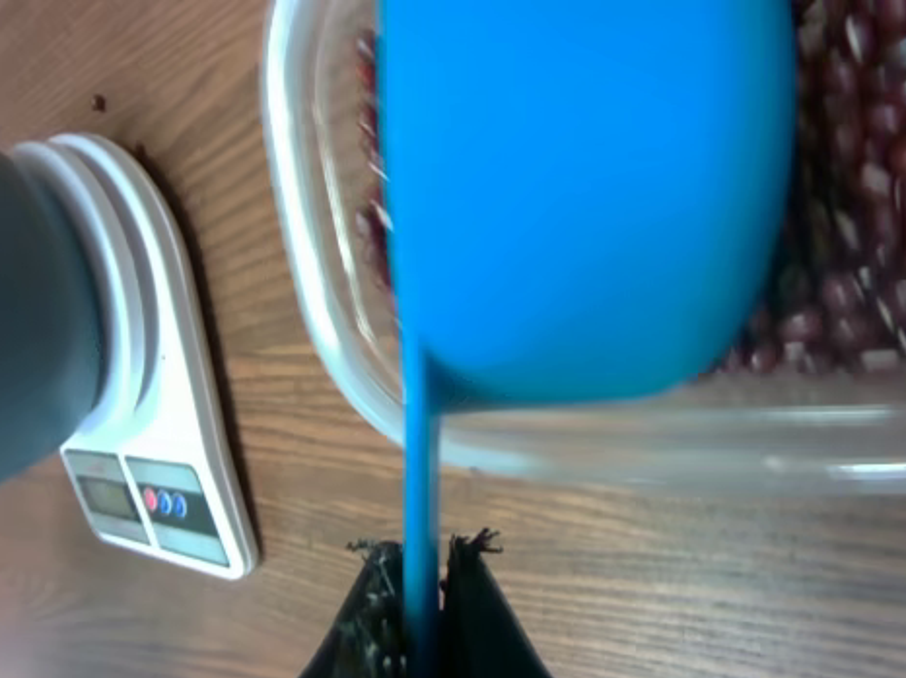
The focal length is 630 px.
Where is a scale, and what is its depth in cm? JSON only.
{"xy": [148, 463], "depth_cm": 31.1}
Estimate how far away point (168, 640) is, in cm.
38.7
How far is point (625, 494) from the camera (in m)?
0.185
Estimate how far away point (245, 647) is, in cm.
33.4
